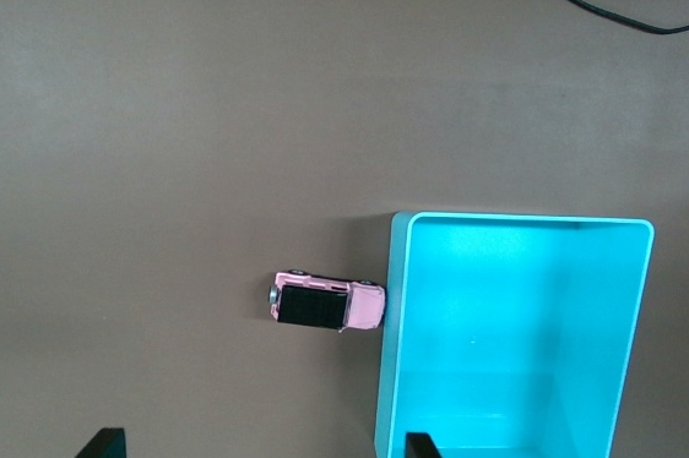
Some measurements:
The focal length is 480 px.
> If you stood in front of the camera looking at it, would the teal bin near (511, 315) be on your right?
No.
> If you kept only the pixel columns with index above width / 2, would the part of the teal bin near (511, 315) still be visible?
Yes.
